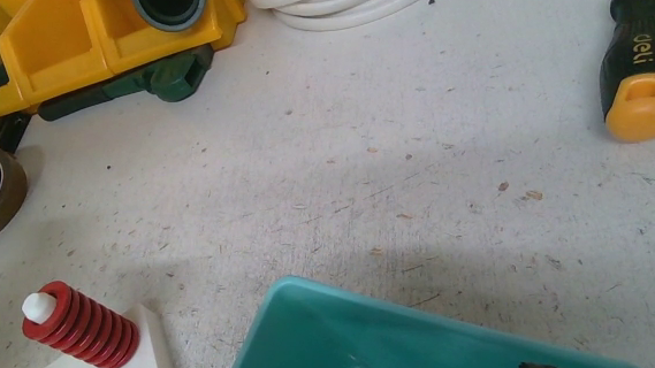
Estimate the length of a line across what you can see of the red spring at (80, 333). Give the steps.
True span ~ 2.7 cm
Edge pixels: (69, 354), (97, 303)
Apparent span = sqrt((97 - 69)**2 + (354 - 303)**2) = 58 px
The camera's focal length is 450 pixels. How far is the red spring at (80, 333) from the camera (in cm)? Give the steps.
Depth = focal length * true span / apparent span = 450 * 2.7 / 58 = 20.9 cm
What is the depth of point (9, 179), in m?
0.409
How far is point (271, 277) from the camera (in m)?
0.247
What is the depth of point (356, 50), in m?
0.321
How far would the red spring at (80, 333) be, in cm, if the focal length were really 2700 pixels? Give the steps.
Depth = focal length * true span / apparent span = 2700 * 2.7 / 58 = 125.7 cm
